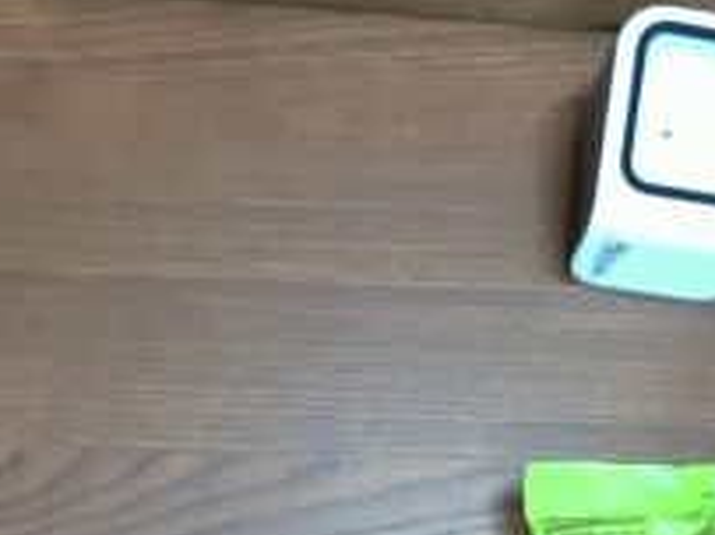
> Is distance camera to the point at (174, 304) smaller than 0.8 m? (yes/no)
yes
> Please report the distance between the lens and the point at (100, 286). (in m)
0.568 m
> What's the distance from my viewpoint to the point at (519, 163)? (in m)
0.622 m
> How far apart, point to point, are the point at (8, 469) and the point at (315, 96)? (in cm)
25.0 cm
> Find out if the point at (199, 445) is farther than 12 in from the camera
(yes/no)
yes
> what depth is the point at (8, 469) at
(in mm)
526 mm
